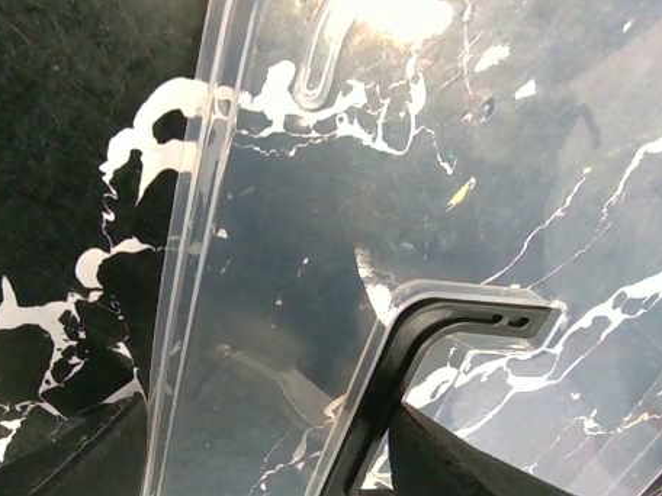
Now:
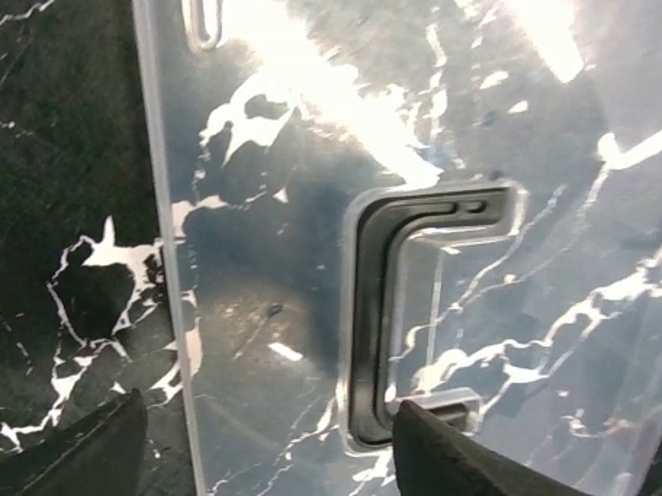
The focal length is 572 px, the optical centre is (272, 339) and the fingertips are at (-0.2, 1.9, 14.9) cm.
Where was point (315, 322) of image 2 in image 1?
[280, 357]
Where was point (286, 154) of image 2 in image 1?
[217, 180]
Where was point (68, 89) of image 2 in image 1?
out of view
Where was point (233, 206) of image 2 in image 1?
[157, 248]
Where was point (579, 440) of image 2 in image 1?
[593, 437]
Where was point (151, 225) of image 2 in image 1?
[59, 279]
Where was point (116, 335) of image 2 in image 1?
[44, 396]
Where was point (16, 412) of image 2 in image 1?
out of view
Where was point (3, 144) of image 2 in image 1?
out of view
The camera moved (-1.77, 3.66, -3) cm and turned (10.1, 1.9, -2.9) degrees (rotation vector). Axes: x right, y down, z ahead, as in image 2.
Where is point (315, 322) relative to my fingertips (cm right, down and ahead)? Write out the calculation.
Match in image 1: (280, 357)
Lens distortion: small
Corrected for the turn = (280, 357) rotated by (-10.1, -1.9, 2.9) degrees = (257, 459)
Parallax in y = 459 − 322 = 137 px
Pixels from centre = 459 − 339 = 120 px
Depth = (focal length × move down − pixels from centre × move ahead) / parallax = (572 × 3.66 − 120 × (-3)) / 137 = (2093.52 − (-360)) / 137 = 2453.52 / 137 = 17.9 cm
Right of the camera = (x − centre x) × depth / focal length = (315 − 272) × 17.9 / 572 = 1.3 cm
Down from the camera = (y − centre y) × depth / focal length = (322 − 339) × 17.9 / 572 = -0.5 cm
From the fingertips = (right, down, depth) − fingertips = (1.3, -0.5, 17.9) − (-0.2, 1.9, 14.9) = (1.5, -2.4, 3.0) cm
Between the fingers? no
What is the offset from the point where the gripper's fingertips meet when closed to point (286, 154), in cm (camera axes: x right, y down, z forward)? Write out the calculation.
Match in image 1: (217, 180)
Lens distortion: small
Corrected for the turn = (217, 180) rotated by (-10.1, -1.9, 2.9) degrees = (205, 281)
Parallax in y = 281 − 154 = 127 px
Pixels from centre = 281 − 339 = -58 px
Depth = (focal length × move down − pixels from centre × move ahead) / parallax = (572 × 3.66 − (-58) × (-3)) / 127 = (2093.52 − 174) / 127 = 1919.52 / 127 = 15.1 cm
Right of the camera = (x − centre x) × depth / focal length = (286 − 272) × 15.1 / 572 = 0.4 cm
Down from the camera = (y − centre y) × depth / focal length = (154 − 339) × 15.1 / 572 = -4.9 cm
From the fingertips = (right, down, depth) − fingertips = (0.4, -4.9, 15.1) − (-0.2, 1.9, 14.9) = (0.6, -6.8, 0.2) cm
Between the fingers? no
